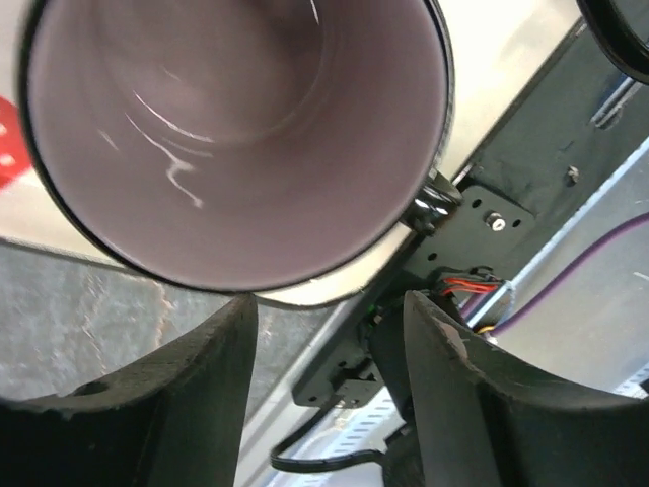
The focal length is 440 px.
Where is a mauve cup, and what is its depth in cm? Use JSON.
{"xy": [236, 121], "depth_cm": 17.6}
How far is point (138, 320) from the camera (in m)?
0.231
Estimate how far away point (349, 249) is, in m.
0.120
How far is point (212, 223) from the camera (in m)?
0.127
